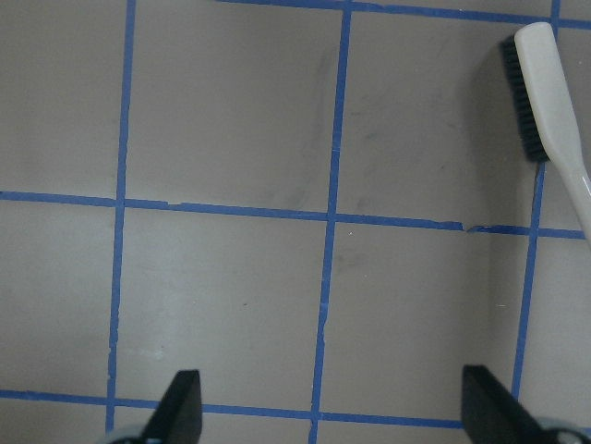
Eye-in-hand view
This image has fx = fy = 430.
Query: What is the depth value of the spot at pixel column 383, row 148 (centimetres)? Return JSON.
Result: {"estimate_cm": 49}
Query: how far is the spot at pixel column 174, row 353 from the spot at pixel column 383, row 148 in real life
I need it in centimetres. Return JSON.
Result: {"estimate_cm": 34}
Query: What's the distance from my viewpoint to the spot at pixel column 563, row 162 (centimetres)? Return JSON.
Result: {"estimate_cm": 44}
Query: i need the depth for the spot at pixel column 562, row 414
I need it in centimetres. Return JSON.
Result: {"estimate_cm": 52}
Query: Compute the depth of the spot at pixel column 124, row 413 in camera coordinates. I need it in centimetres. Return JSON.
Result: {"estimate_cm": 51}
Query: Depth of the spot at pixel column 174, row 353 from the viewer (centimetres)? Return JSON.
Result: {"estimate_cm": 51}
